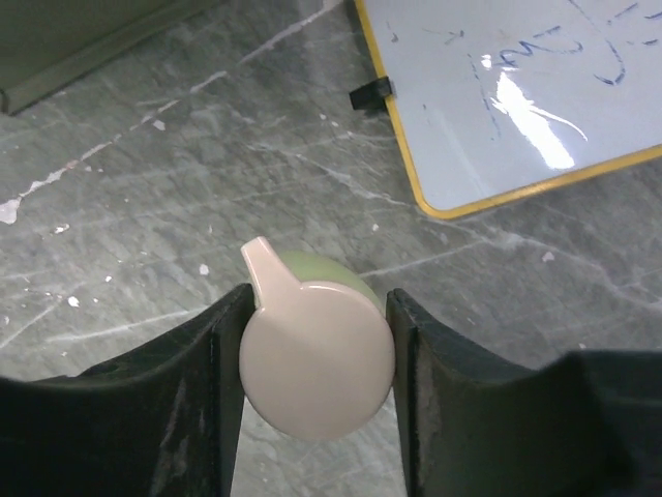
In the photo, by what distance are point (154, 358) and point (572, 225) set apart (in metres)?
0.34

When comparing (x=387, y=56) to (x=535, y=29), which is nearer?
(x=535, y=29)

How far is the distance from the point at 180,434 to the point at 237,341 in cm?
4.4

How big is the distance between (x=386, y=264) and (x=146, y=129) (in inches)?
8.08

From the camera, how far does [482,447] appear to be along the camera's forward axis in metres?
0.06

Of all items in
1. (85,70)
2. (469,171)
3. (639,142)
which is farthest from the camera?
(85,70)

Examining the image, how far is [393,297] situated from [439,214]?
0.531 ft

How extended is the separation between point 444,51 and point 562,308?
8.47 inches

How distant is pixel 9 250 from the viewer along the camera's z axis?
0.945ft

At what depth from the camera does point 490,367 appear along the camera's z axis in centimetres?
7.6

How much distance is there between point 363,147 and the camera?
1.026ft

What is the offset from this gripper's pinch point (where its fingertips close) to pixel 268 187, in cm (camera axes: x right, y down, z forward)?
(-5.0, -6.0, 15.6)

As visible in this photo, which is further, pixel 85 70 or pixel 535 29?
pixel 85 70

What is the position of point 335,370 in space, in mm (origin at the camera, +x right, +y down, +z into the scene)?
(-1, 38, 125)

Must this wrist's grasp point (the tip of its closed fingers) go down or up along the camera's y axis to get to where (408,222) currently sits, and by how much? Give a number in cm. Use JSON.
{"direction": "up", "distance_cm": 3.5}

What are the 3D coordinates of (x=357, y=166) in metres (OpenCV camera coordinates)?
(0.014, -0.061, 0.312)

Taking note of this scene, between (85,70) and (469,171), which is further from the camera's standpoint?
(85,70)

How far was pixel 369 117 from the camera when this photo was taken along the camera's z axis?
0.31m

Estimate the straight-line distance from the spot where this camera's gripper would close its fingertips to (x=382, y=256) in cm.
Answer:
16.5

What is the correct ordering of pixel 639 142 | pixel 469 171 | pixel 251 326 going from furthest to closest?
pixel 469 171 > pixel 639 142 > pixel 251 326

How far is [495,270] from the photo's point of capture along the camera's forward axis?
31.8 centimetres

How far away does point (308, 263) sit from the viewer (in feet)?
0.50

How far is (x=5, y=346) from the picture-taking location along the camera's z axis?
0.28 m

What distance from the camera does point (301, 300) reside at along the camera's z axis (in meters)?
0.13

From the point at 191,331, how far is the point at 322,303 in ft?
0.14

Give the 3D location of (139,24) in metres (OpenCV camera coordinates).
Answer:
(-0.145, -0.161, 0.293)

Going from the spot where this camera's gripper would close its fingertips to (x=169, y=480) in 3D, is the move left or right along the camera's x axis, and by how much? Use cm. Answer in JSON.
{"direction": "left", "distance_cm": 2.9}
